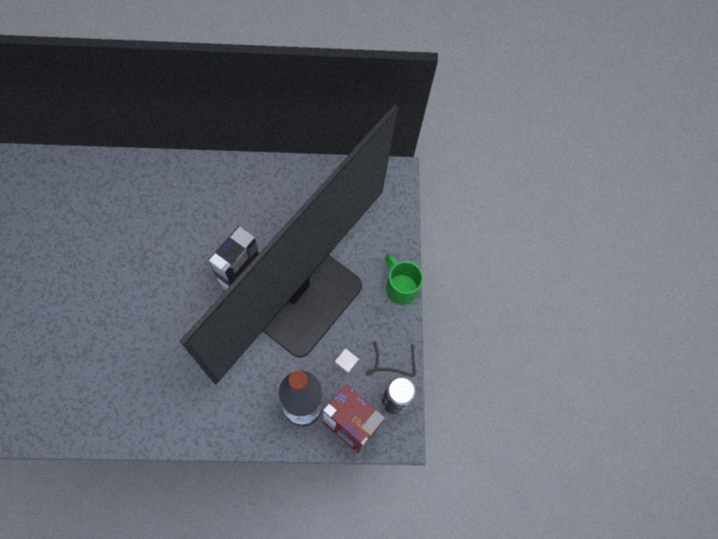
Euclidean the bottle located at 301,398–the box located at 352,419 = 0.11 m
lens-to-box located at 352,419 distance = 1.20 m
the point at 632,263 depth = 2.47 m
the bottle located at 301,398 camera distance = 1.15 m
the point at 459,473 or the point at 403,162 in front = The point at 403,162
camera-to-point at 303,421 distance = 1.29 m
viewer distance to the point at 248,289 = 1.07 m
